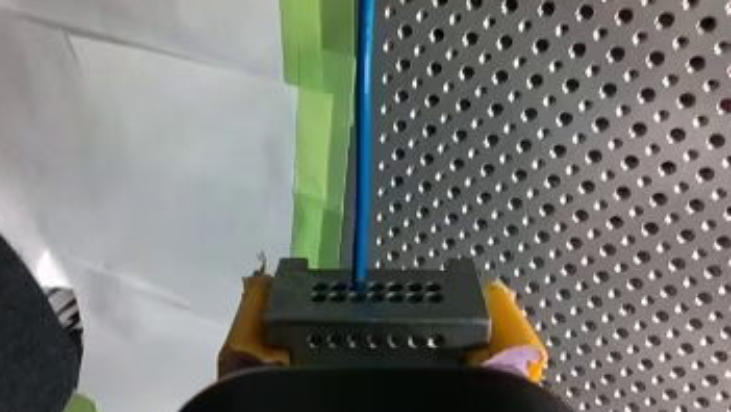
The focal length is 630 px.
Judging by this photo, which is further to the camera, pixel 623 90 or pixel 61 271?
pixel 61 271

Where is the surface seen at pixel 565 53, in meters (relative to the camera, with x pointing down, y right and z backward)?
(-0.086, 0.112, -0.352)

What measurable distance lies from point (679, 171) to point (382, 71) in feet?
0.606

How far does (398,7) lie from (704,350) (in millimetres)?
290

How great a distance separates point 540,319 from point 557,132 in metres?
0.139

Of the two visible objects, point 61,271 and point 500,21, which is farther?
point 61,271

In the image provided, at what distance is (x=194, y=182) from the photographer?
50.6cm

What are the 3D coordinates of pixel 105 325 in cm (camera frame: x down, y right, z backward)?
(12.7, -27.6, -66.7)

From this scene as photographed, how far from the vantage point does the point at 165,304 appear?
59.8 cm

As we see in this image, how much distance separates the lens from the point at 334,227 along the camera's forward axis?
0.465 meters

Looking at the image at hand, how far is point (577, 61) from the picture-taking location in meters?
0.351

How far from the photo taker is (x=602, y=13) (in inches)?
13.24

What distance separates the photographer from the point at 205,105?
46.1 centimetres

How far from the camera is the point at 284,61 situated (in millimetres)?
418

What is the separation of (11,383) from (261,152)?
1.266ft

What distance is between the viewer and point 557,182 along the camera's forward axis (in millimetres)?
391

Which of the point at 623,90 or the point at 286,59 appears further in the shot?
the point at 286,59

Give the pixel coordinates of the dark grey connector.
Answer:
[375,306]

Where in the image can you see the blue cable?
(367, 100)
